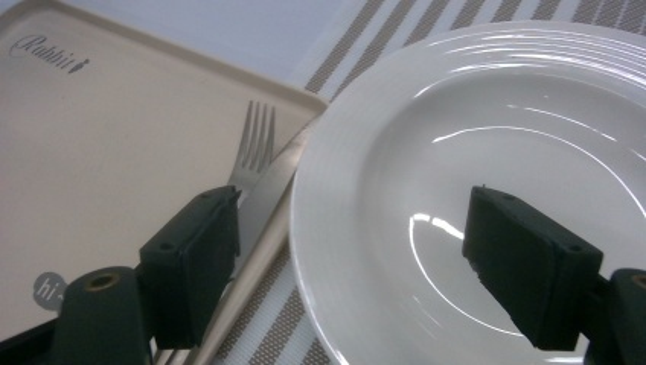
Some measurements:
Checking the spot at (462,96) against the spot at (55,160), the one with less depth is the spot at (462,96).
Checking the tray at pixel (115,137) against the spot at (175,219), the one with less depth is the spot at (175,219).
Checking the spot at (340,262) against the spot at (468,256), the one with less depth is the spot at (468,256).
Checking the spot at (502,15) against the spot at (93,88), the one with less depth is the spot at (502,15).
